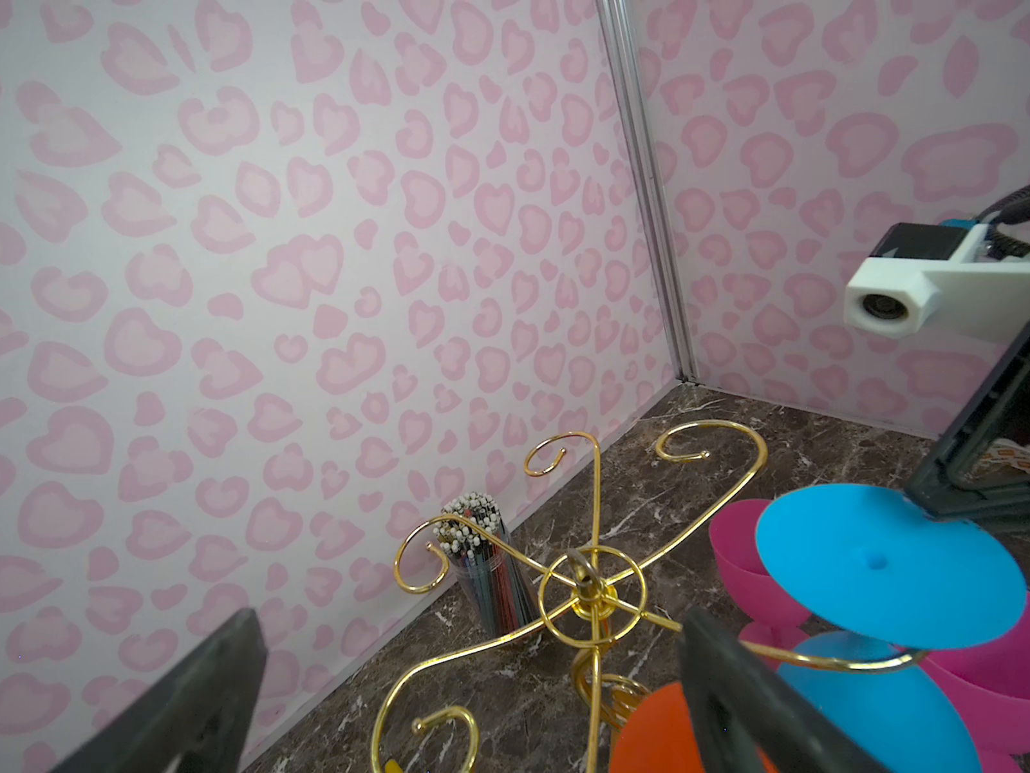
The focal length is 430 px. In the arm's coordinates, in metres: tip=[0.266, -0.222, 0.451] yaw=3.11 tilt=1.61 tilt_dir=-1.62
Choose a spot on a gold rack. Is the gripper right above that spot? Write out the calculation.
Gold rack: pixel (595, 600)
Going straight down, the gripper lands: below the picture
Offset right in the picture ≈ 0.027 m
Offset up in the picture ≈ 0.096 m
Picture right, in the arm's axes = (cos(yaw), sin(yaw)) = (cos(3.11), sin(3.11)) = (-1.000, 0.032)
Picture up, in the arm's axes = (-sin(yaw), cos(yaw)) = (-0.032, -1.000)
Move = offset right · picture right + offset up · picture up = 0.027 · (-1.000, 0.032) + 0.096 · (-0.032, -1.000) = (-0.030, -0.095) m
New position = tip + move = (0.266, -0.222) + (-0.030, -0.095) = (0.236, -0.317) m
Distance to move = √((-0.030)² + (-0.095)²) = 0.100 m
Lined up (within 0.02 m)? 0.100 ≥ 0.02, so no
